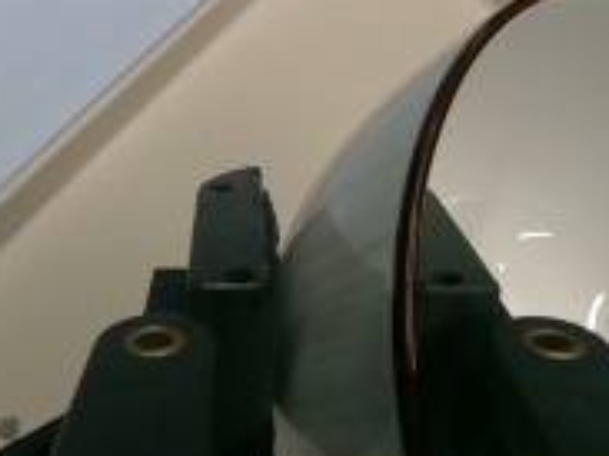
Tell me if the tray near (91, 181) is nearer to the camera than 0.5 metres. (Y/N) Y
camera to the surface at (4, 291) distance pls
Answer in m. Somewhere near 0.190 metres.
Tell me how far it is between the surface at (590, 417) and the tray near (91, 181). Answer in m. The distance is about 0.175 metres.
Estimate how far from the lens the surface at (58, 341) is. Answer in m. It's roughly 0.190 metres from the lens.
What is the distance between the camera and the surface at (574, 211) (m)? Around 0.162 metres.
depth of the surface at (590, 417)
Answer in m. Roughly 0.064 metres from the viewpoint.
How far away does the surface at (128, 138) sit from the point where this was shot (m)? It's 0.222 metres away.
